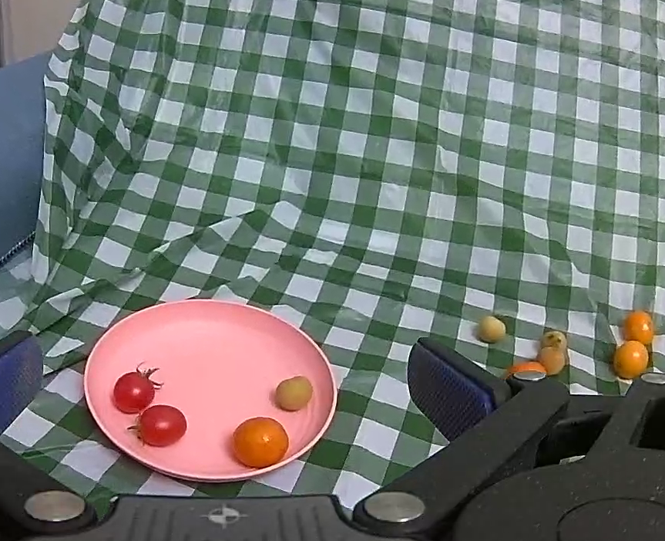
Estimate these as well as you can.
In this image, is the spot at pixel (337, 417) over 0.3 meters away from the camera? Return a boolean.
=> true
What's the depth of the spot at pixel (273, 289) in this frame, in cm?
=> Looks like 60.2 centimeters.
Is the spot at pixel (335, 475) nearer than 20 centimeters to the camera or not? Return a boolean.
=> false
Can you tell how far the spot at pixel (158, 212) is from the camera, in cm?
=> Maybe 65.8 centimeters.
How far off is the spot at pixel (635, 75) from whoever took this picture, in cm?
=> 68.6 centimeters or so.
